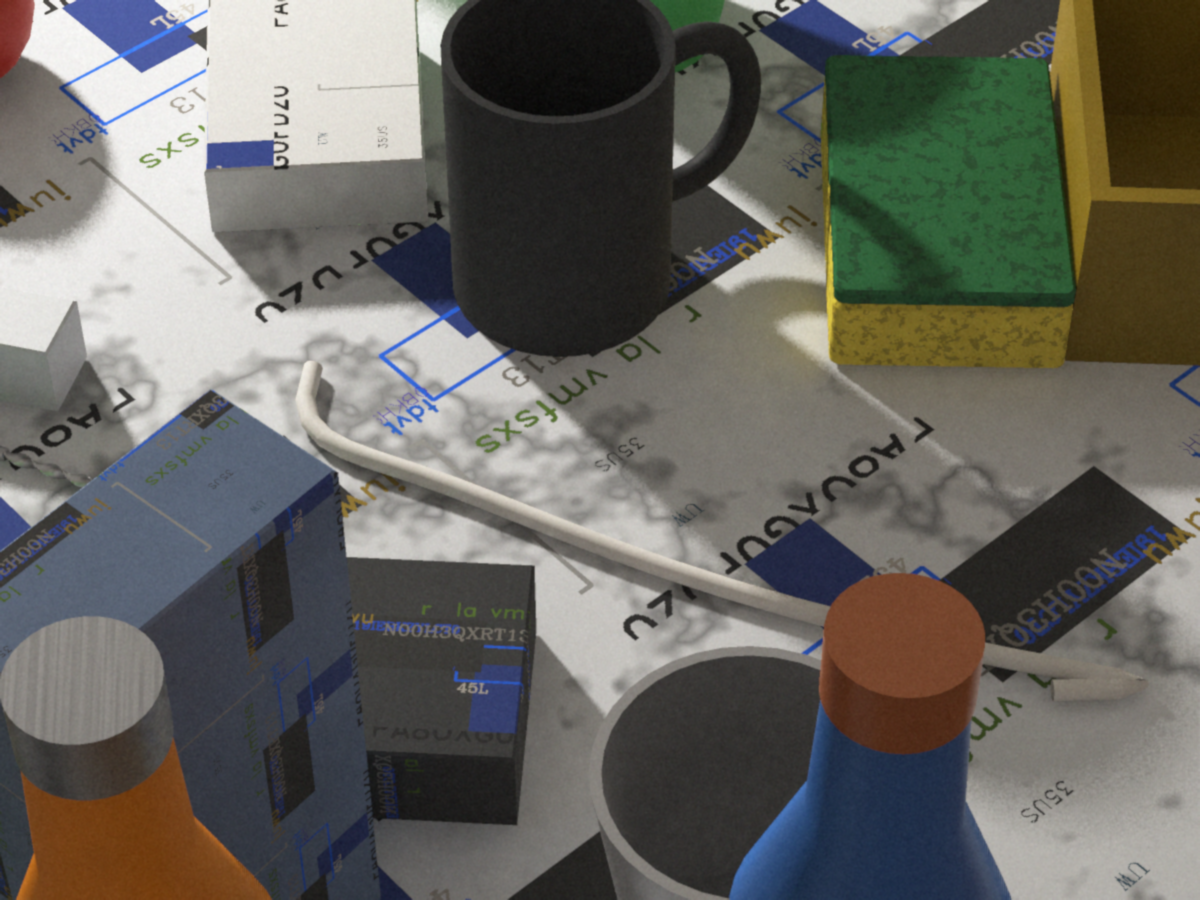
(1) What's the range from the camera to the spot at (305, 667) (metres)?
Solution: 0.690 meters.
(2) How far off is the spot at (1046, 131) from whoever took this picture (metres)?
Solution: 0.942 meters.
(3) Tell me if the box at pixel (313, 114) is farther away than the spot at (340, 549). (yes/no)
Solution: Yes.
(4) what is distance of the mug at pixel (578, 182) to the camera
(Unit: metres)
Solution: 0.868 meters.
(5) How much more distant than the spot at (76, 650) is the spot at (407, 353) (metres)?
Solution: 0.377 meters.
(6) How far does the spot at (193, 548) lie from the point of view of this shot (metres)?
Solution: 0.643 meters.
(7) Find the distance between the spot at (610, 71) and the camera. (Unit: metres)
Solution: 0.917 meters.
